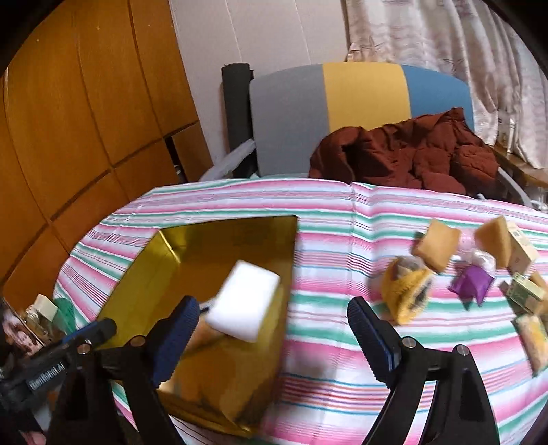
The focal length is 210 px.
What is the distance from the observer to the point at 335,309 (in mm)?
229

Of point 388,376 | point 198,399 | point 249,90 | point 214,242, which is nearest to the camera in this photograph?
point 388,376

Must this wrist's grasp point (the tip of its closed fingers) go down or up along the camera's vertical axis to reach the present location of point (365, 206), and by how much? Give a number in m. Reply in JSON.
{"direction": "up", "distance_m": 0.100}

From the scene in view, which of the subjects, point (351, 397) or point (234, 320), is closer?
point (351, 397)

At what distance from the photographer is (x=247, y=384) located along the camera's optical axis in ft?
0.60

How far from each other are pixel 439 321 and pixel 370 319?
0.19 metres

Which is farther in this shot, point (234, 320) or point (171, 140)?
point (171, 140)

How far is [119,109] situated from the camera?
0.66 meters

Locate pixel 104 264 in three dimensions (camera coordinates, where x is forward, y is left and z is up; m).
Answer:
(0.415, 0.438, -0.065)

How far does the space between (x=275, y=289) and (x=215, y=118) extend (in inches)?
53.96

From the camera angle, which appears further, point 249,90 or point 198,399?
point 249,90

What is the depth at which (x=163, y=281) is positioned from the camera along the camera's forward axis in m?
0.33

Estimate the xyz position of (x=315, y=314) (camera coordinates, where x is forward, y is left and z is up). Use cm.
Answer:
(23.0, -5.0, -8.7)

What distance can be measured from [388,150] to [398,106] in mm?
224

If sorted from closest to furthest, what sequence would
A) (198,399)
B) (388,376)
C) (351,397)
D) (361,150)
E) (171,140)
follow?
(388,376) → (351,397) → (198,399) → (361,150) → (171,140)

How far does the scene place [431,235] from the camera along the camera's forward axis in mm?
237

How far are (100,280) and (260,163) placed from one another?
35.26 inches

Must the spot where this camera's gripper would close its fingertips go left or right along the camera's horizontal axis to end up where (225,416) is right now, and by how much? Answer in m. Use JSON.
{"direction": "left", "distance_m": 0.049}

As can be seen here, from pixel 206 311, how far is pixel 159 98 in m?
1.24

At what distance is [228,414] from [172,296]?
202mm

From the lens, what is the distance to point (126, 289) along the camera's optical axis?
284 mm

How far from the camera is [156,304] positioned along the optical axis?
0.959ft

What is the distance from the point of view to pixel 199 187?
0.61 metres

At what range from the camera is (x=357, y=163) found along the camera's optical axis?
53.6 centimetres

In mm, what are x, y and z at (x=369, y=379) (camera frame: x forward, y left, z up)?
(158, -96, -139)

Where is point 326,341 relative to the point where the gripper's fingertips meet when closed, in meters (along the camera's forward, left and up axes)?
(0.072, -0.057, -0.072)

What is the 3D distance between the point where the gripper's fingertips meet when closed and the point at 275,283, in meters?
0.13
